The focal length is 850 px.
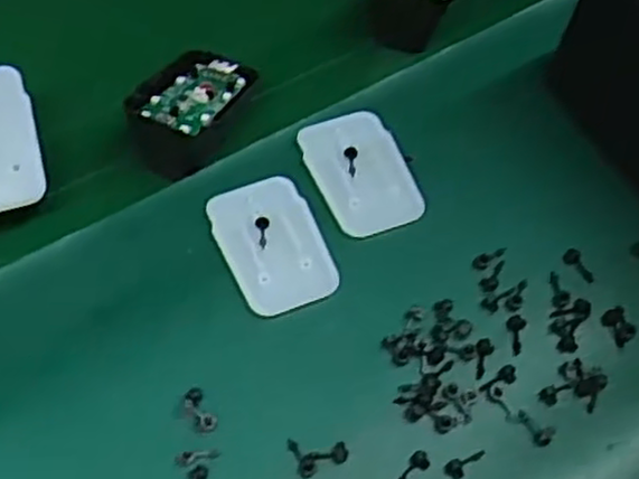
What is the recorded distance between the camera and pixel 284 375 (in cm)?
36.3

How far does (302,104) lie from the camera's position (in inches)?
17.35

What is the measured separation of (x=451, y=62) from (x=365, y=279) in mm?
143

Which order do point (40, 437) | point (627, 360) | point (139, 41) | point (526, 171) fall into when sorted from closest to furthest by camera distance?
point (40, 437)
point (627, 360)
point (526, 171)
point (139, 41)

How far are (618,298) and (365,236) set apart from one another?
4.71 inches

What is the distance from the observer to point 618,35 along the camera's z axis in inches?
17.09

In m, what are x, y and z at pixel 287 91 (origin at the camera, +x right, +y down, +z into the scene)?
(-0.017, -0.079, 0.449)

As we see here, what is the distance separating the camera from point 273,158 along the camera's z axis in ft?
1.382

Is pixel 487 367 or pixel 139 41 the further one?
pixel 139 41

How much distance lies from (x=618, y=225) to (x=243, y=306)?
0.614 feet

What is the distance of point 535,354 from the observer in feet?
1.238

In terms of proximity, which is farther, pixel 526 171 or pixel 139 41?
pixel 139 41

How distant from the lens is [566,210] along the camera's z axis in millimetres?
421

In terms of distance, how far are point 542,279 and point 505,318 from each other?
30 millimetres

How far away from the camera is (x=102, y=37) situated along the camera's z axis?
1.737ft

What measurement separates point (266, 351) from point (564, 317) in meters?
0.137

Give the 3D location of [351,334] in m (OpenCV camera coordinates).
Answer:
(0.014, 0.042, 0.374)

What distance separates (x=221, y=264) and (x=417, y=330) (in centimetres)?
9.4

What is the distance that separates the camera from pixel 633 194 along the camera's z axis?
16.83 inches

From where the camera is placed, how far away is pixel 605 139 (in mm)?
442

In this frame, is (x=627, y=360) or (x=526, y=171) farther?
(x=526, y=171)

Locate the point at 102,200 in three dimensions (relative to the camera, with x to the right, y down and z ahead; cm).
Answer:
(-10.4, -1.8, 40.2)

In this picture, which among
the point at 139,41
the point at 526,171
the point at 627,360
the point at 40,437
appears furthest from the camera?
the point at 139,41
